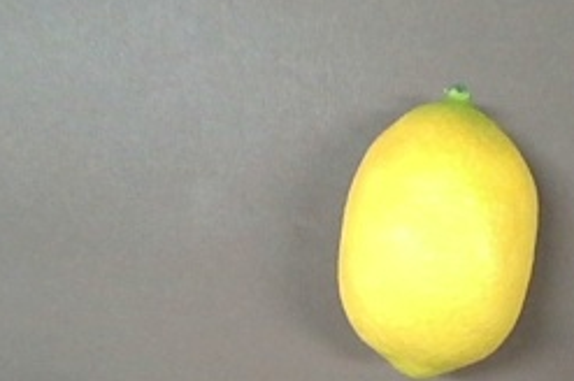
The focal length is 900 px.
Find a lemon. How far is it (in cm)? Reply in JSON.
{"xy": [440, 210], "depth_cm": 26.3}
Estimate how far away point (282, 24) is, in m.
0.318
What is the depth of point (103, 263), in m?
0.335
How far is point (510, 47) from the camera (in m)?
0.312
